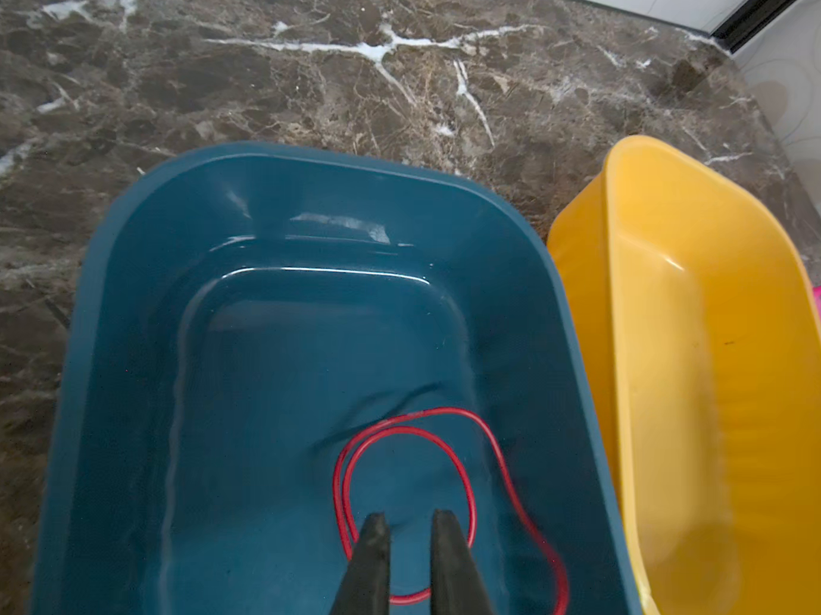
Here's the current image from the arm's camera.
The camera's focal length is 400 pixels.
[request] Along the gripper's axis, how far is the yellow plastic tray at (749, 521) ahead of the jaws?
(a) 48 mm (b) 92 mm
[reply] (b)
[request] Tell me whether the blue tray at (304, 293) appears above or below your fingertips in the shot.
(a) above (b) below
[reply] (a)
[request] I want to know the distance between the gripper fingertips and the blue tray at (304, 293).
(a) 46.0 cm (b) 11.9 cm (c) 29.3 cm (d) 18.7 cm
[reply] (b)
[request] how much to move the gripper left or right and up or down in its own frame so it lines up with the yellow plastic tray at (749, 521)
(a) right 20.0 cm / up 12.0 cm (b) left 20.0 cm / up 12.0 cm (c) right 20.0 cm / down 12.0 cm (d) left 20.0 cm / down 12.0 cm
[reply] (c)
